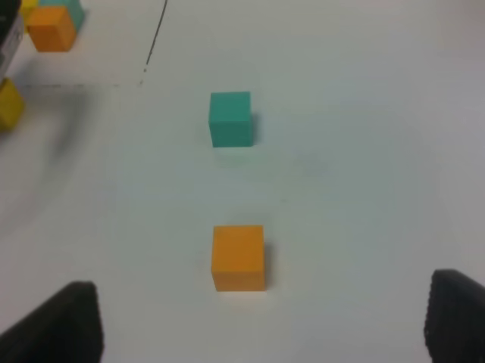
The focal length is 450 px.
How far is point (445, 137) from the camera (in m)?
0.464
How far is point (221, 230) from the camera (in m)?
0.364
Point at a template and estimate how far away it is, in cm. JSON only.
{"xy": [52, 31], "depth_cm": 56.8}
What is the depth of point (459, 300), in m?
0.102
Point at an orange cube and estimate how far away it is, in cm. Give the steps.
Position in the image: (239, 258)
Edges: (237, 225), (237, 290)
Span in the image = 290 - 225 = 65 px
Real span ≈ 5.2 cm
Distance from the camera = focal length * real span / span in the image = 450 * 5.2 / 65 = 36.0 cm
